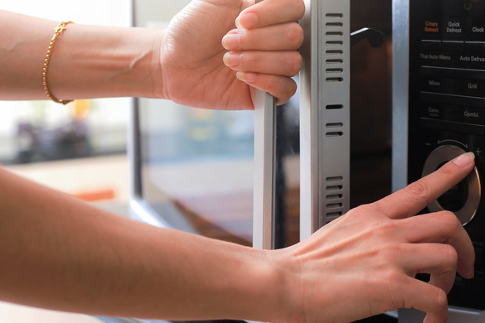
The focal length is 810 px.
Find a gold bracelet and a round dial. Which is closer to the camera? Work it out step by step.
Gold bracelet: pixel (47, 61), depth ≈ 61.8 cm
Round dial: pixel (458, 193), depth ≈ 48.4 cm
Comparison: 48.4 < 61.8
Answer: round dial
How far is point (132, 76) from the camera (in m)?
0.62
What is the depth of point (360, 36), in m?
0.53
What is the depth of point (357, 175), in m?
0.56
